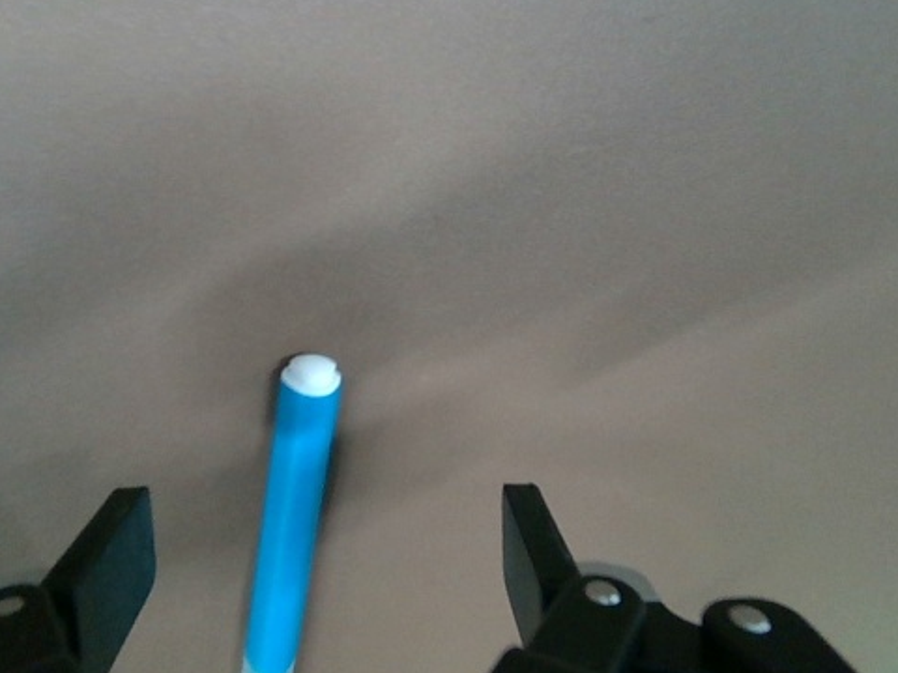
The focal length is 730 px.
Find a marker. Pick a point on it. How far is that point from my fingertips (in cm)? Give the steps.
Where the fingertips would meet: pixel (327, 509), depth: about 16.4 cm
Marker: pixel (292, 516), depth: about 18.6 cm
Forward = object depth - fingertip depth = 18.6 - 16.4 = 2.2 cm
Right of the fingertips: about -1.0 cm
Down from the fingertips: about 1.0 cm
Total distance = sqrt(forward^2 + right^2 + down^2) = sqrt(2.2^2 + (-1.0)^2 + 1.0^2) = 2.6 cm
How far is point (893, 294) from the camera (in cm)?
21.7
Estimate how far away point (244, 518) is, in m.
0.20
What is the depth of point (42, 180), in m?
0.16
